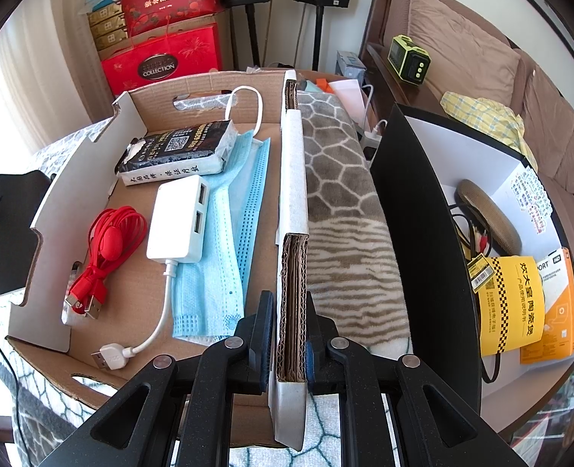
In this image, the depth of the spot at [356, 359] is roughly 2.6 inches.
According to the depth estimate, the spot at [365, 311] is 5.4 inches from the camera.
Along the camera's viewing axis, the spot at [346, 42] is 28.9 inches out.
